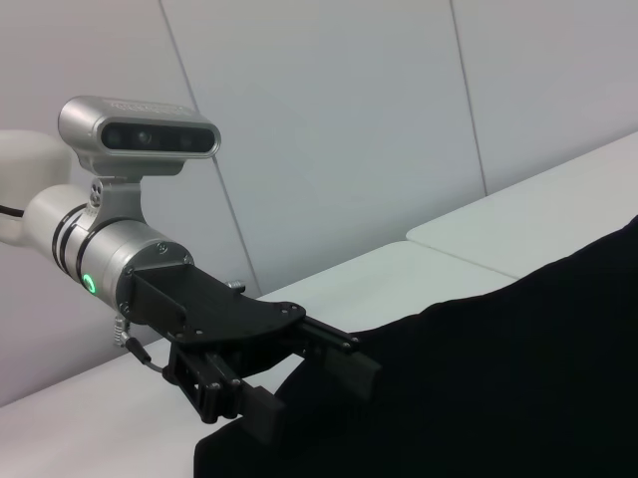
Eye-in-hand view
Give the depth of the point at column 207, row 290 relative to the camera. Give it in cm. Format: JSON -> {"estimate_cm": 39.7}
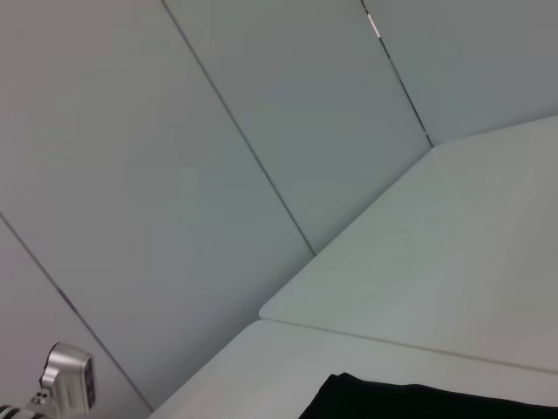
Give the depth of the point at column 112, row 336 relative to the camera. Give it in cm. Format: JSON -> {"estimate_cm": 83.8}
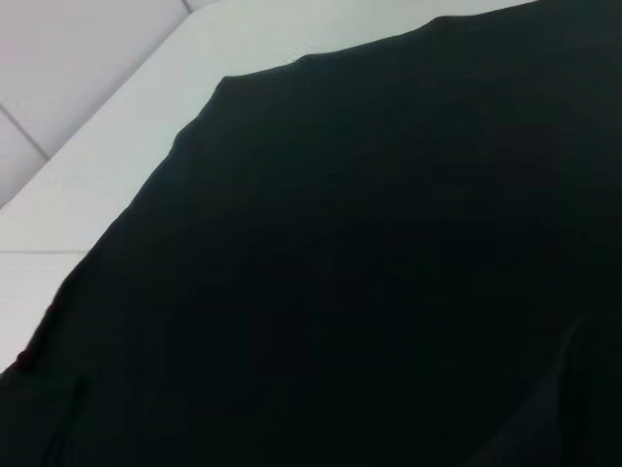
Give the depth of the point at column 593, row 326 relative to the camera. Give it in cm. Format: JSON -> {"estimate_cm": 28.3}
